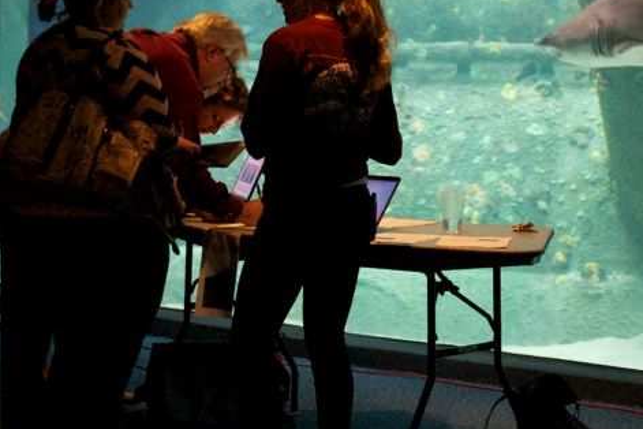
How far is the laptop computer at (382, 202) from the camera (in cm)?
372.3
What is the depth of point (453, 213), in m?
3.967
